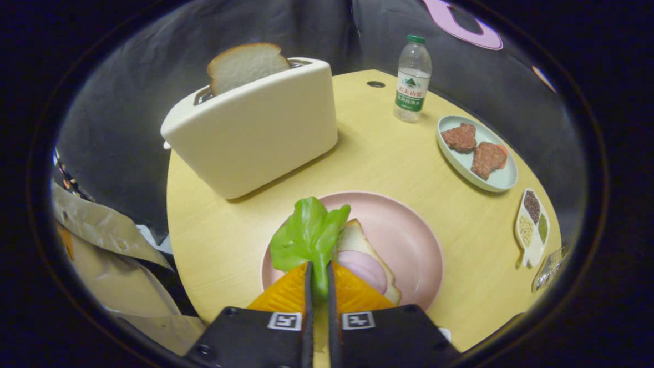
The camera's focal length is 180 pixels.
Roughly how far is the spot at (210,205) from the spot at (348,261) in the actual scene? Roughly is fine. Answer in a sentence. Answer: I get 245 millimeters.
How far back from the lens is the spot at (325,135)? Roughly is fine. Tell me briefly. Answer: Approximately 257 millimeters.
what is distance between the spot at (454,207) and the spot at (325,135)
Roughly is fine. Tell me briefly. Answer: Looks like 233 millimeters.
